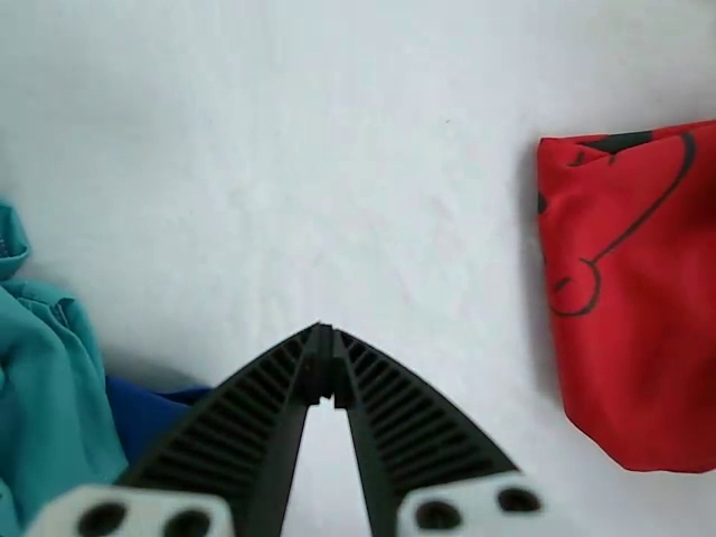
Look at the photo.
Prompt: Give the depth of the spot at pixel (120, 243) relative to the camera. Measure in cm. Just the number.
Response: 21.1

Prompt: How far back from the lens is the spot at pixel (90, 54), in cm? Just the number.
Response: 18.7

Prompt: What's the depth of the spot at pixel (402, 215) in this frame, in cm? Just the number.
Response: 20.4

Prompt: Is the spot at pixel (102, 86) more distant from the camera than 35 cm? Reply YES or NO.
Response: NO

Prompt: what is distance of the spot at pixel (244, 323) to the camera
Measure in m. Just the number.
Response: 0.222

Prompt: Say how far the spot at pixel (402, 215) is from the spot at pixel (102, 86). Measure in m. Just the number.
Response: 0.124

